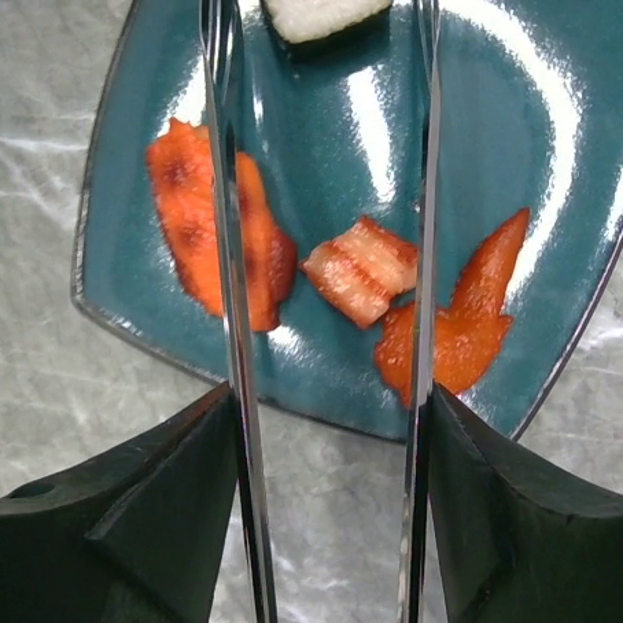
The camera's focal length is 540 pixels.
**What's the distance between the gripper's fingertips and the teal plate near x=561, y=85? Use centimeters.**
13.4 centimeters

